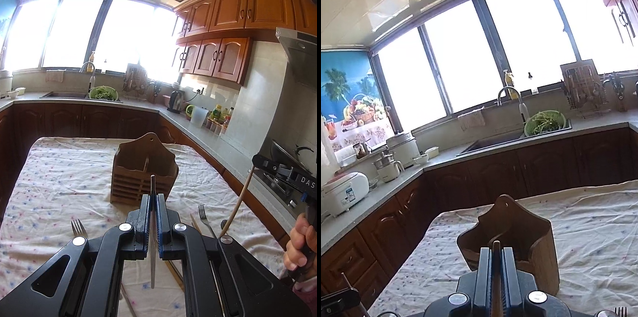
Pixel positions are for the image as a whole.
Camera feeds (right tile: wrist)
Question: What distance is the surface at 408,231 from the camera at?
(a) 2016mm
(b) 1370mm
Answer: (b) 1370mm

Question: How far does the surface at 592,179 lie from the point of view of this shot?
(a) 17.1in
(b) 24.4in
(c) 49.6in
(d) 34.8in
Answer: (c) 49.6in

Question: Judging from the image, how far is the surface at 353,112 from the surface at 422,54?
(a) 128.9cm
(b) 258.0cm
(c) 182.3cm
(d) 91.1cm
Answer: (d) 91.1cm

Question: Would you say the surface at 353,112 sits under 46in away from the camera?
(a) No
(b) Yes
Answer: (a) No

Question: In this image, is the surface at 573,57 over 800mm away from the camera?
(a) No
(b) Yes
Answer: (b) Yes

